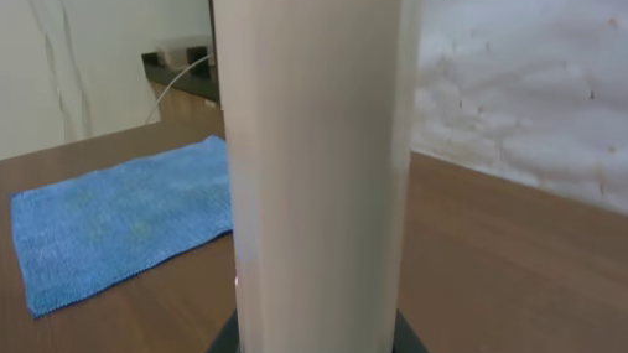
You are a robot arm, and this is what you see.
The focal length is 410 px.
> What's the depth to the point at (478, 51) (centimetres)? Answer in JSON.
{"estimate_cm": 48.2}
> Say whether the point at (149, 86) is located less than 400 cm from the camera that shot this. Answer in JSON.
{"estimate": true}
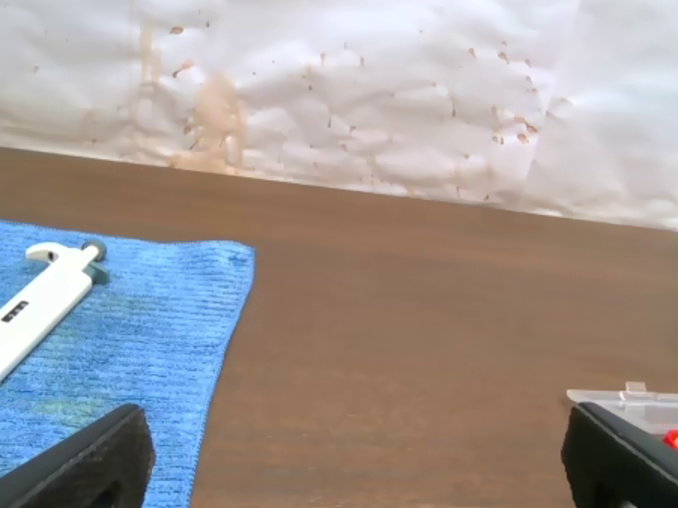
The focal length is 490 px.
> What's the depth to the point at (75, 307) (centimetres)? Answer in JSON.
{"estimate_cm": 35.6}
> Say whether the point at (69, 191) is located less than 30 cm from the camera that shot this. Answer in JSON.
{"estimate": false}
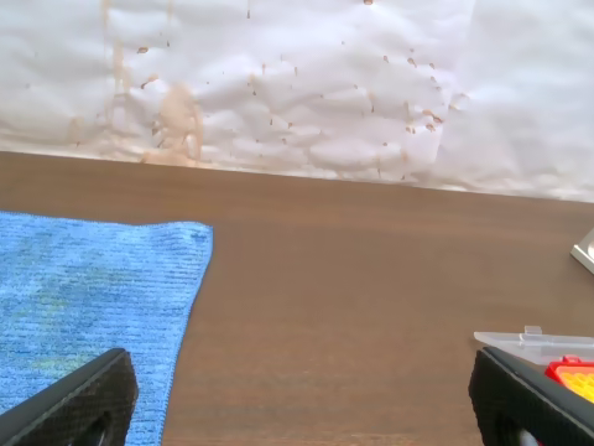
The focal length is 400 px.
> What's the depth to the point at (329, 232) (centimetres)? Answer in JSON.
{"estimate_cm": 48.5}
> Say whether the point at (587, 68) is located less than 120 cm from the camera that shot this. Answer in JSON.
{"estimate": true}
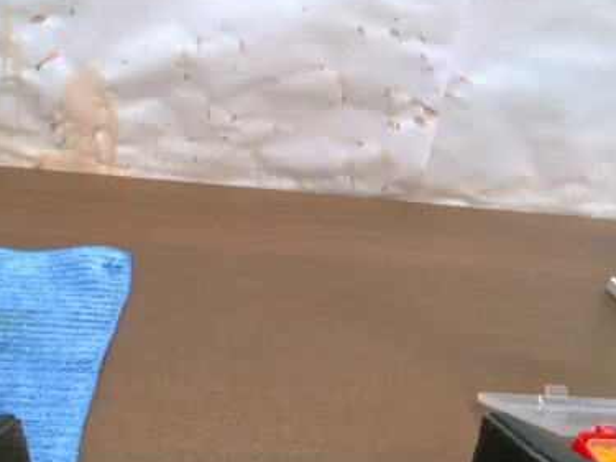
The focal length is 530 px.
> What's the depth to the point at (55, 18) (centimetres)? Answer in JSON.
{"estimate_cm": 50.8}
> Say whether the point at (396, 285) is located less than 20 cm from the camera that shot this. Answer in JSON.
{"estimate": false}
